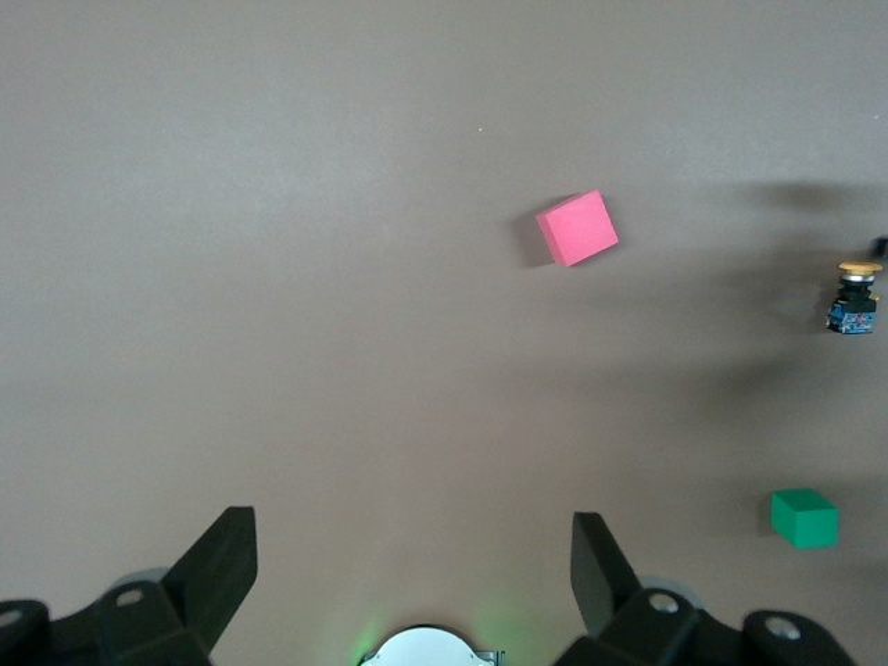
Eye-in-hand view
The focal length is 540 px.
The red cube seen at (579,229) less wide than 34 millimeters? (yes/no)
No
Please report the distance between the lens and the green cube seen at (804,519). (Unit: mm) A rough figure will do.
635
